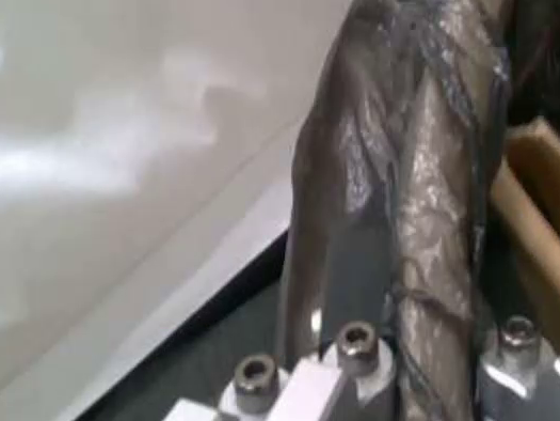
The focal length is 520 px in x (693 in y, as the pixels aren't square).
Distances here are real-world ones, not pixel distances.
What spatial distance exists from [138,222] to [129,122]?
44 mm

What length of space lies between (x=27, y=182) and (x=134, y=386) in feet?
0.381

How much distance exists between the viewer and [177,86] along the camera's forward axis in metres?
0.254

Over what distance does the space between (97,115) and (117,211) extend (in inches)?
1.58

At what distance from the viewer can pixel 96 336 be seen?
30.1 centimetres

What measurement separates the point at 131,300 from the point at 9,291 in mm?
62

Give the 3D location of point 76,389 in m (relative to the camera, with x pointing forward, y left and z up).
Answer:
(0.299, 0.107, -0.071)

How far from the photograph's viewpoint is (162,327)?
310 millimetres

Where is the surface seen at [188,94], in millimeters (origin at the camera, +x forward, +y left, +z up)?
(259, 43, 42)

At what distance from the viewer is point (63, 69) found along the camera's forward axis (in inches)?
9.07

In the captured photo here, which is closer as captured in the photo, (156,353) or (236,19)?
(236,19)

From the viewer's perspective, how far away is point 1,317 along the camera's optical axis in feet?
0.869

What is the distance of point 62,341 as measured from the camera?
0.295 m

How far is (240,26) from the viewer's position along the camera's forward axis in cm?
25.4

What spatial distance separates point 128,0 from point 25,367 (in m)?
0.154

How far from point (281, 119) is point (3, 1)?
13.0 cm

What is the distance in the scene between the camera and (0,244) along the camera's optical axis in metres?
0.246

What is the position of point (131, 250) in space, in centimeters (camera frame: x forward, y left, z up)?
(28.7, 7.5, -1.5)

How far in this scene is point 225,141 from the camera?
281 mm
